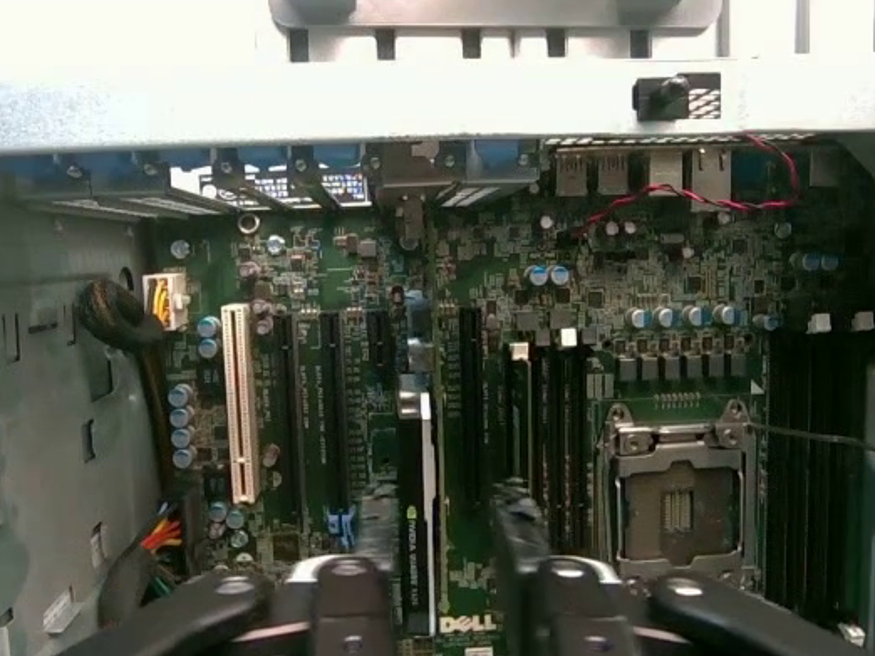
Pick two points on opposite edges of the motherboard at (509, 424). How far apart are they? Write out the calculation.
Physical size ≈ 27.1 cm
Edge pixels: (174, 453), (768, 402)
Size in the image = sqrt((768 - 174)^2 + (453 - 402)^2) = 596 px
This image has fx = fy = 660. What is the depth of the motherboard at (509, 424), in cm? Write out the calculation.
Distance from the camera = focal length * physical size / size in the image = 660 * 27.1 / 596 = 30.0 cm
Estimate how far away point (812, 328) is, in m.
0.287
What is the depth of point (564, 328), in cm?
29.2
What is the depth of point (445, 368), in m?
0.297
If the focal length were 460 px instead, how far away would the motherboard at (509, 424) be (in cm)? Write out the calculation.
Distance from the camera = focal length * physical size / size in the image = 460 * 27.1 / 596 = 20.9 cm
